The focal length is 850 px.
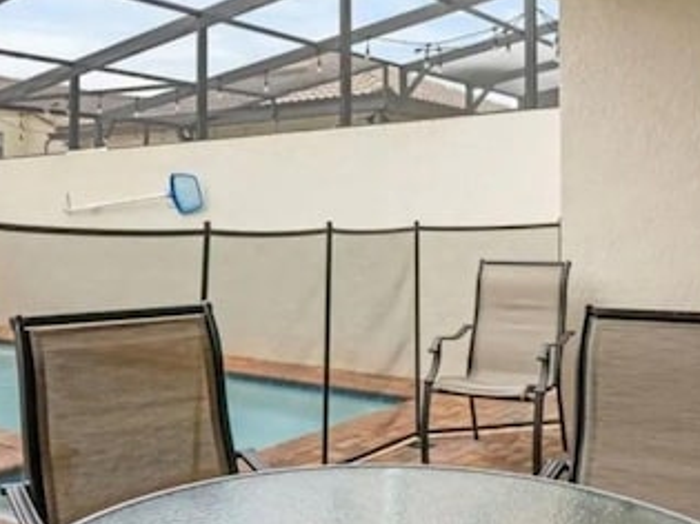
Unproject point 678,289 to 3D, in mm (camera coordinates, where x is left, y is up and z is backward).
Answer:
(-1616, -134, -4212)

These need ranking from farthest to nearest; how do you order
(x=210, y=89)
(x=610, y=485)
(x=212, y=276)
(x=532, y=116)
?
(x=210, y=89)
(x=532, y=116)
(x=212, y=276)
(x=610, y=485)

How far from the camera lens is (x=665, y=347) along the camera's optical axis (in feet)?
6.87

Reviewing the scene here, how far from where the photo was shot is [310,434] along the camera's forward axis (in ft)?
14.5

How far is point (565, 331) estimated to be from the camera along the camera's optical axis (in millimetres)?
4374

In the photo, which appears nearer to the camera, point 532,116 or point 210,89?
point 532,116

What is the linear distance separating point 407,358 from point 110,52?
15.5 ft

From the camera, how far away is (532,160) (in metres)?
5.84

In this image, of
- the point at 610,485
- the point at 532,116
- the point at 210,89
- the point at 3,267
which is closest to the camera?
the point at 610,485

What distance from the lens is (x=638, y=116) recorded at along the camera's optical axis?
14.1ft

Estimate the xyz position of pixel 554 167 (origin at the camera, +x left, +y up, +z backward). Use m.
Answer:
(-1.38, 0.64, -5.72)

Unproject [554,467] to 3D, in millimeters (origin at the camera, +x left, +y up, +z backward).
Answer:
(-503, -505, -2120)

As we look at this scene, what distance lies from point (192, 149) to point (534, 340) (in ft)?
14.1

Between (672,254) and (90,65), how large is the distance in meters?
6.31

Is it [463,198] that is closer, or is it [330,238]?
[330,238]

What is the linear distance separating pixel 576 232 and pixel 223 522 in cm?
336

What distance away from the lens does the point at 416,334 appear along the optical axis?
5186 millimetres

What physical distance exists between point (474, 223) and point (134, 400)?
4427 mm

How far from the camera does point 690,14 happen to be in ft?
13.6

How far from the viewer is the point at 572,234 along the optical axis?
14.9 ft

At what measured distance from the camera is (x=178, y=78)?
25.9ft

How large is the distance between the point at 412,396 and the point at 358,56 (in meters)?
2.82

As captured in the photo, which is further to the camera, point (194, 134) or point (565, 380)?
point (194, 134)
